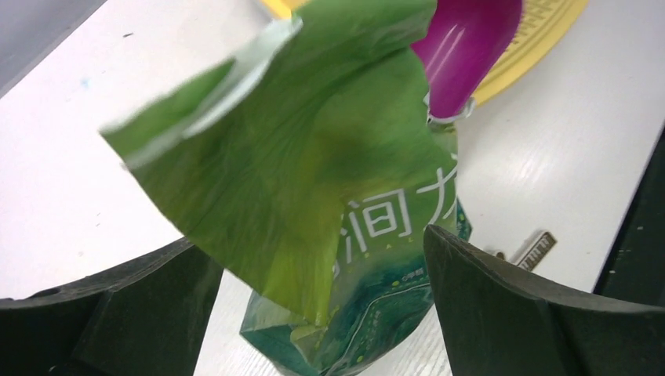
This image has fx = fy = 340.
<question>Tell me which way, left or right, the TCP should go for the green bag located at column 289, row 160. Tell me briefly.</question>
<answer>From what I can see, left.</answer>
<question>If I'm looking through this camera, how far away is the green bag located at column 289, row 160? Tell me briefly.</question>
<answer>Looks like 0.116 metres.</answer>
<question>Tell me the sideways offset of the magenta scoop relative to the end effector. Tell me briefly.</question>
<answer>Just about 0.072 metres right.</answer>
